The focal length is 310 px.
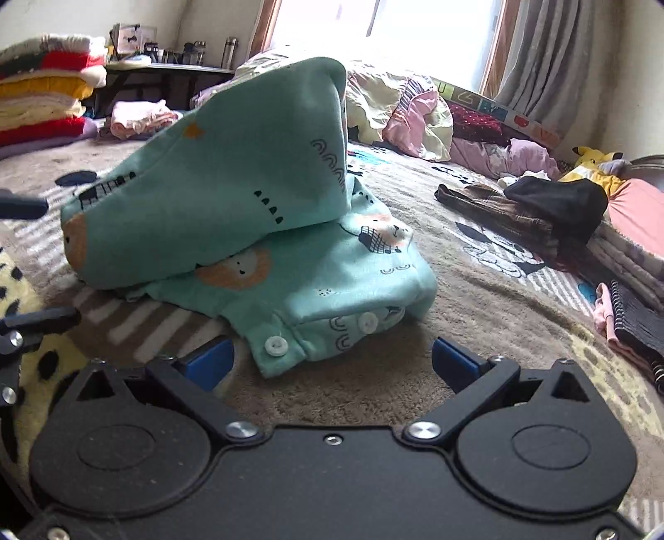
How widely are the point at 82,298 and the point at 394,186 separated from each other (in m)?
0.504

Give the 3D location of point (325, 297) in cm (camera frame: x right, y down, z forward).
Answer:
(-0.5, 1.7, 19.0)

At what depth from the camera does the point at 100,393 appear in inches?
2.60

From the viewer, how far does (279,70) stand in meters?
0.173

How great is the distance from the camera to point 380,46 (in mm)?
1454

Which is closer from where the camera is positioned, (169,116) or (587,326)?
(587,326)

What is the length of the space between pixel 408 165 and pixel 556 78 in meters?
1.315

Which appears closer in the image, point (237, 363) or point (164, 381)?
point (164, 381)

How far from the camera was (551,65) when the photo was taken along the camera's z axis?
111.6 centimetres

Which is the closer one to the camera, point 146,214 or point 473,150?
point 146,214

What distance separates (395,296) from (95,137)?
0.687m

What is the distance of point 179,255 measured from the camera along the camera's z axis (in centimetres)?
17.2

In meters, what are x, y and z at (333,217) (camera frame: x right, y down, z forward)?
(0.000, -0.037, 0.223)

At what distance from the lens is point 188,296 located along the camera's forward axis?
0.586 ft

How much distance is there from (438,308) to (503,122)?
164.9 centimetres

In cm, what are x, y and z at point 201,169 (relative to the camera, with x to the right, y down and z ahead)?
(-8.2, -6.1, 17.2)

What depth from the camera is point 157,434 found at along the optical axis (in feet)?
0.159

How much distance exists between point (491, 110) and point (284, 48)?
44.21 inches

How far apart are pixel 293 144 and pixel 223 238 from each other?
7.3 centimetres

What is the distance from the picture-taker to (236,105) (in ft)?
0.558

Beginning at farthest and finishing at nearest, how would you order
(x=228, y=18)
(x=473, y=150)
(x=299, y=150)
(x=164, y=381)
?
(x=228, y=18) > (x=473, y=150) > (x=299, y=150) > (x=164, y=381)

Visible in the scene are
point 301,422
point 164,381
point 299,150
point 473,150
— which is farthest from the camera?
point 473,150

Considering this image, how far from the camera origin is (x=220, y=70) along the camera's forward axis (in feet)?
5.225
